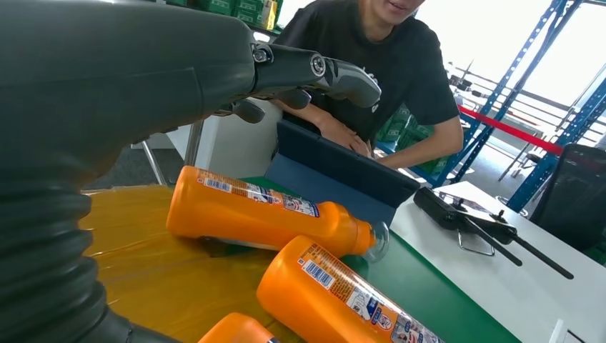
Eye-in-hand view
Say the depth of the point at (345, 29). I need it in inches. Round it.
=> 32 in
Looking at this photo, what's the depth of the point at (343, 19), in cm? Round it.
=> 80 cm
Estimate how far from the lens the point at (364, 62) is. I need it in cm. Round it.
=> 84 cm
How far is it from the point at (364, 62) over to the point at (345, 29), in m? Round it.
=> 0.10 m
